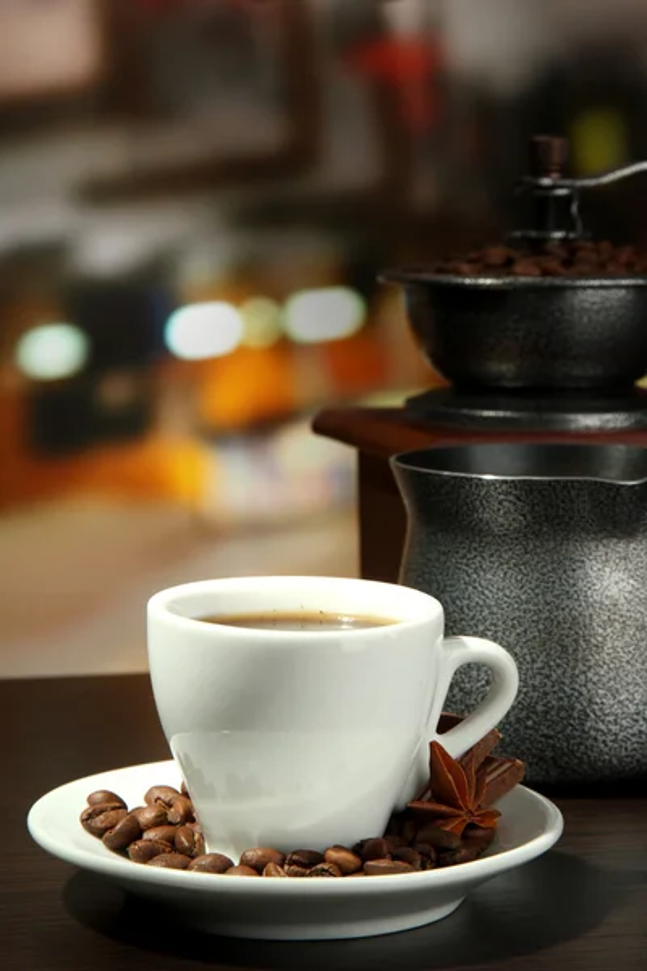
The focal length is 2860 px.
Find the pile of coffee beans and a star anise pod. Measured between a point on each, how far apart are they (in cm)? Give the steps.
Pile of coffee beans: at (185, 843), depth ≈ 77.0 cm
Star anise pod: at (455, 793), depth ≈ 78.0 cm
Offset across the image ≈ 7.4 cm
Depth offset = 78.0 - 77.0 = 1.0 cm
Straight-line distance = √(offset across the image² + depth offset²) = √(7.4² + 1.0²) = 7.5 cm
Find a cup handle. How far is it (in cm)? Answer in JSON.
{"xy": [479, 714], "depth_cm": 80.9}
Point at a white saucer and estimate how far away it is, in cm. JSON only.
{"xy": [290, 897], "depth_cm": 73.1}
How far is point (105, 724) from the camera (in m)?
0.96
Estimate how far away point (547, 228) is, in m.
1.19
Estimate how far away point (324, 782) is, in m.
0.76
